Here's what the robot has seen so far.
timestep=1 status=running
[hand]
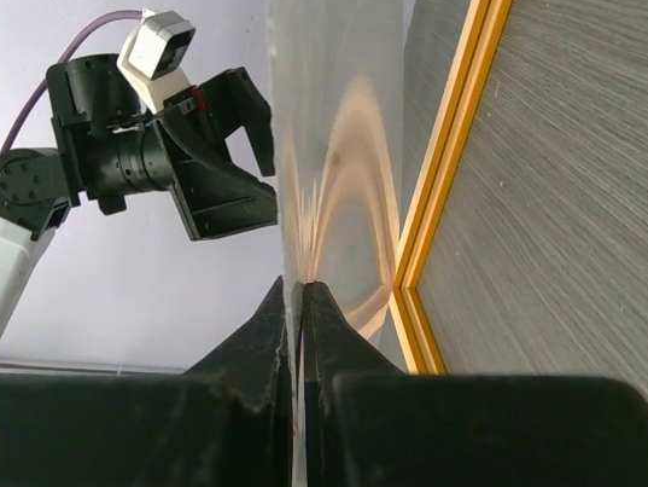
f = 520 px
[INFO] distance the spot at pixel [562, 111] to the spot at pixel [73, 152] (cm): 36.7
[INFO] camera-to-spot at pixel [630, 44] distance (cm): 23.0
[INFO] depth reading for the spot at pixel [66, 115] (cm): 42.1
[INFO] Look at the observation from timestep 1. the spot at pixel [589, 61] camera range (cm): 25.7
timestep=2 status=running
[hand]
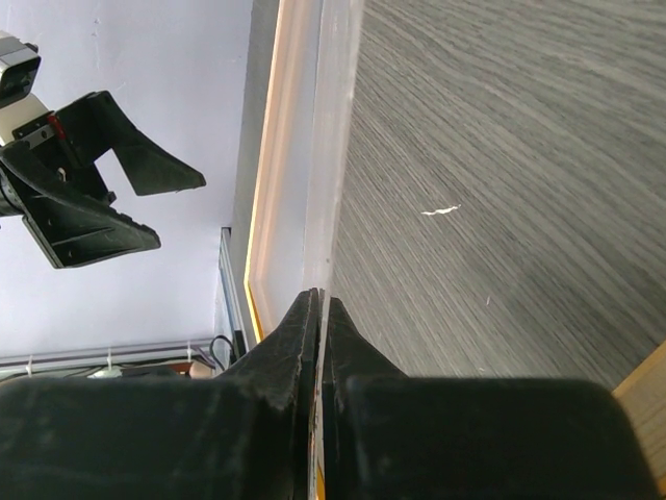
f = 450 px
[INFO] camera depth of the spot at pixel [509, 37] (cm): 14.0
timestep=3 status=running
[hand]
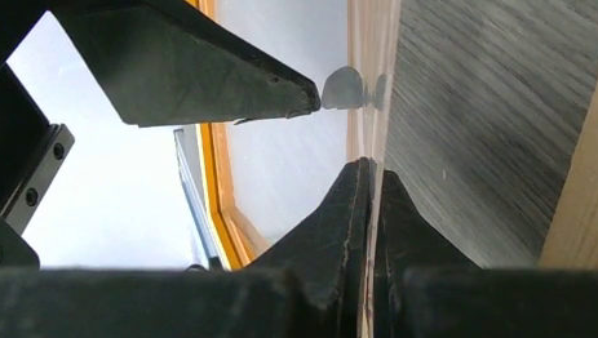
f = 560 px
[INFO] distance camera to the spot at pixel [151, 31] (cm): 18.4
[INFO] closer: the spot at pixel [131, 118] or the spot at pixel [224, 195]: spot at pixel [131, 118]
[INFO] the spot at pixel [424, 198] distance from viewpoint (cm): 16.0
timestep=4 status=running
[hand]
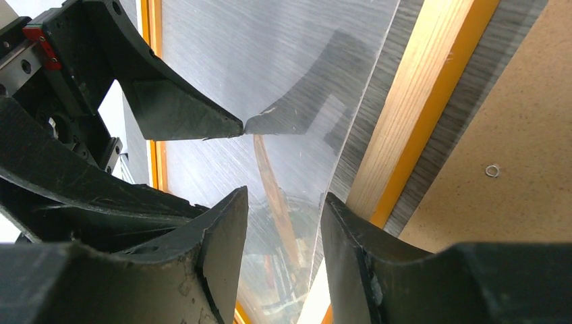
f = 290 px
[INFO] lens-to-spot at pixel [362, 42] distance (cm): 13.4
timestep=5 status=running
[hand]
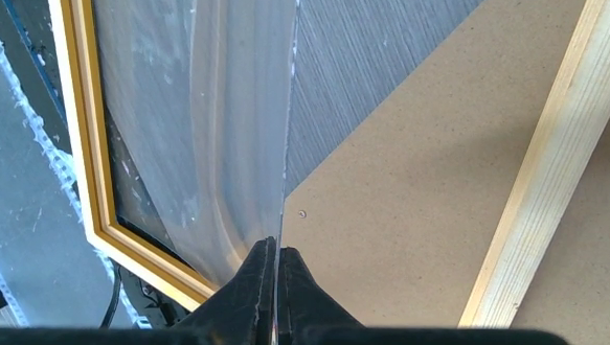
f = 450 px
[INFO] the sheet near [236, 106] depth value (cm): 27.7
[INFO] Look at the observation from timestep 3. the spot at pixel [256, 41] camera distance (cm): 28.9
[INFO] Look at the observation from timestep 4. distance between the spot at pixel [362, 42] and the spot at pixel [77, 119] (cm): 16.3
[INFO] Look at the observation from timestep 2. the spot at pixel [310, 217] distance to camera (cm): 32.4
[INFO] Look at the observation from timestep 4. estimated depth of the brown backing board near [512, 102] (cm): 9.4
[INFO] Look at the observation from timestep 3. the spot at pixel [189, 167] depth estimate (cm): 69.7
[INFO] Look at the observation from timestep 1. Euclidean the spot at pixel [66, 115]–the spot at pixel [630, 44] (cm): 39.8
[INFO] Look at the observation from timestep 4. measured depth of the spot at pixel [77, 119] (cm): 16.8
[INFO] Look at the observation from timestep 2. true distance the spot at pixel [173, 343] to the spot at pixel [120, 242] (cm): 59.7
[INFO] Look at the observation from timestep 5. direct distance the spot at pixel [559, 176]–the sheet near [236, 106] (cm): 17.6
